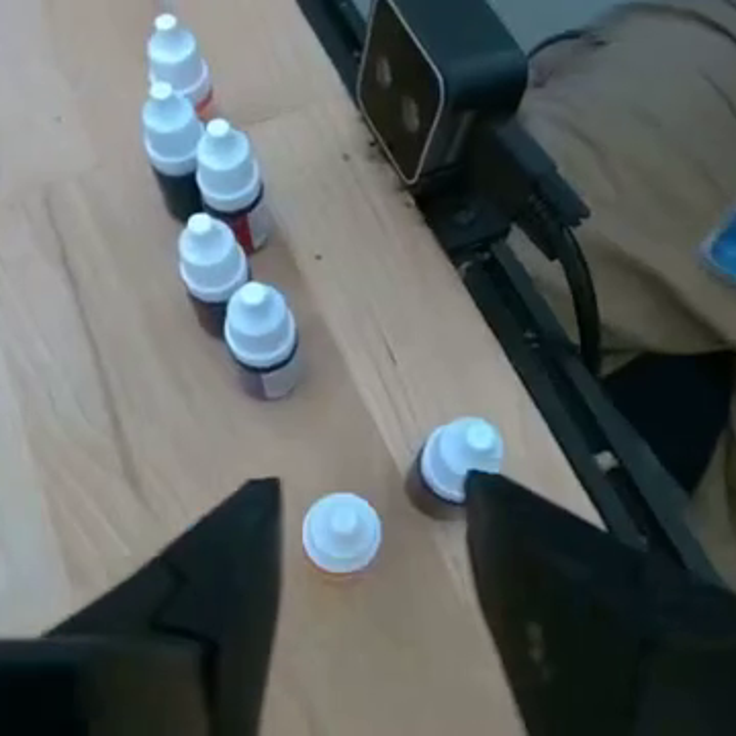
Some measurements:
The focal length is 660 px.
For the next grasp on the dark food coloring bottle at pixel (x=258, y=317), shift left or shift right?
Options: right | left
left

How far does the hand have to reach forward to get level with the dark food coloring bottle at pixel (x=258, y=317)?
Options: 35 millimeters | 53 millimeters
53 millimeters

